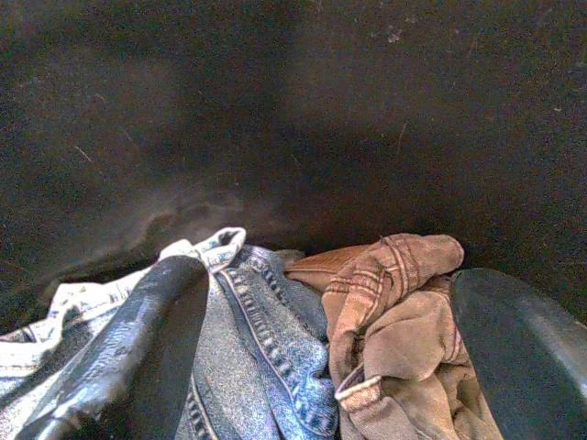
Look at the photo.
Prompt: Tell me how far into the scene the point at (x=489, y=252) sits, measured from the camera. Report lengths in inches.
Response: Around 7.0 in

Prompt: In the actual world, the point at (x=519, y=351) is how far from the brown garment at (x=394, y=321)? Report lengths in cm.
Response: Around 9.9 cm

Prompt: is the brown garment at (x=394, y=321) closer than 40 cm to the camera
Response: Yes

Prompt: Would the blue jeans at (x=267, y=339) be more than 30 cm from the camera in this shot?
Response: No

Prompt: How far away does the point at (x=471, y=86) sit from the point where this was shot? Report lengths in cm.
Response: Around 13.0 cm

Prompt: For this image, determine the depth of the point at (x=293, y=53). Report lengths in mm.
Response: Around 139 mm

